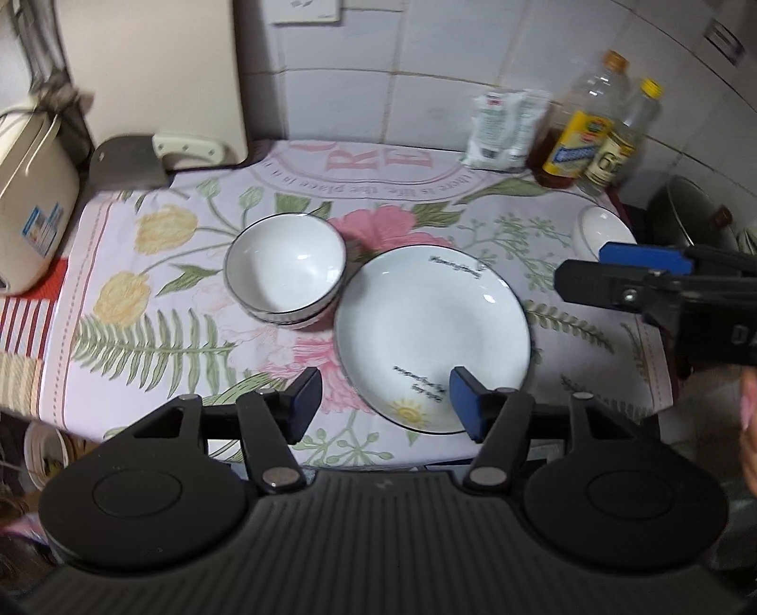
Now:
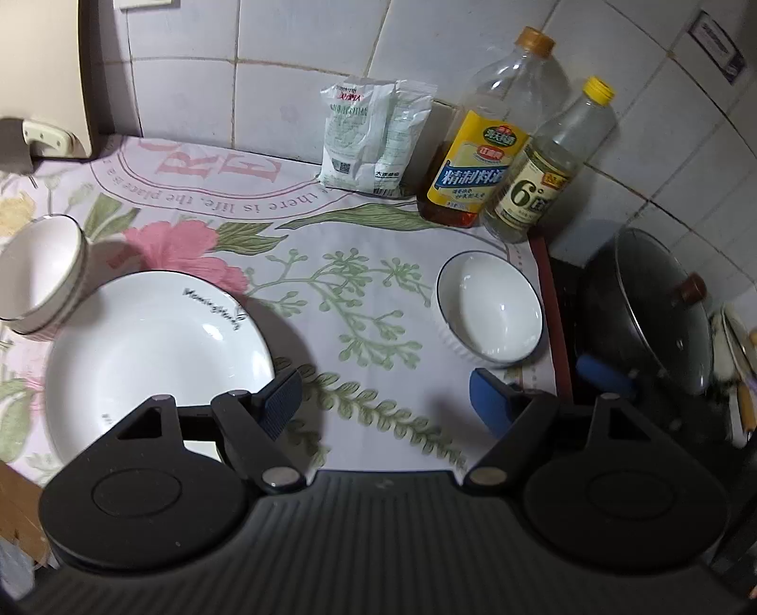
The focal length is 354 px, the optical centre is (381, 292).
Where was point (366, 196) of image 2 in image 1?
[502, 173]
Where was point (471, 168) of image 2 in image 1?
[577, 148]
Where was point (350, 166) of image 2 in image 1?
[495, 152]
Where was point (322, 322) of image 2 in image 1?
[512, 267]
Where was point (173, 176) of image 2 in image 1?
[346, 171]
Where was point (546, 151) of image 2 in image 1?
[618, 130]
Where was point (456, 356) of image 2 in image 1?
hidden
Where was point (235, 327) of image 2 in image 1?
[477, 277]
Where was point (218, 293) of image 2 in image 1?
[459, 255]
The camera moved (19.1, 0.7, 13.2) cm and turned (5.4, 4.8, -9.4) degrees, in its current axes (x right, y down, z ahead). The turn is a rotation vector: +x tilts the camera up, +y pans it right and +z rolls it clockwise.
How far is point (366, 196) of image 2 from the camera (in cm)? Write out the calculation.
Same point in image 1: (502, 173)
Lens distortion: too large to triangulate
Depth ≈ 42.5 cm
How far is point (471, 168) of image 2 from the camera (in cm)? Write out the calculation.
Same point in image 1: (577, 148)
Lens distortion: too large to triangulate
Depth ≈ 35.8 cm
